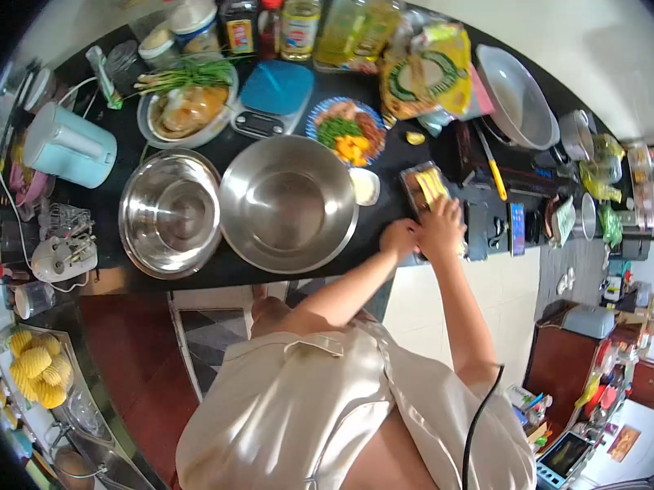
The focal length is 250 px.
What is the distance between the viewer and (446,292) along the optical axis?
400mm

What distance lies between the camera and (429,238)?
0.448 metres

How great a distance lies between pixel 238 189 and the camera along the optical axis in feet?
1.401

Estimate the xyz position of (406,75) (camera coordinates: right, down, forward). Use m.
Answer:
(0.161, -0.361, 0.425)

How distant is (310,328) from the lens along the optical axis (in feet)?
1.141

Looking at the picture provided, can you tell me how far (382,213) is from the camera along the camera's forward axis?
0.534 m

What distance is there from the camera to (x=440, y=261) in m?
0.414

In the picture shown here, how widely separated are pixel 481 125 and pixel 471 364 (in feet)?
1.759

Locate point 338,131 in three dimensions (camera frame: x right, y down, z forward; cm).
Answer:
(2.1, -24.1, 49.8)

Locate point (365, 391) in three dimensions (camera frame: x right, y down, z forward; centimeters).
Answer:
(3.6, 14.4, 21.5)

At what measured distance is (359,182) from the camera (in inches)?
20.30

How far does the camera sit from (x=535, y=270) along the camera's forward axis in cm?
165.9

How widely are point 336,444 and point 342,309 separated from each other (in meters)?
0.280

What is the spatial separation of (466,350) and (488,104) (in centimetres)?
46.7

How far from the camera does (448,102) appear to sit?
397 mm

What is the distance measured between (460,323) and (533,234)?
0.560 metres
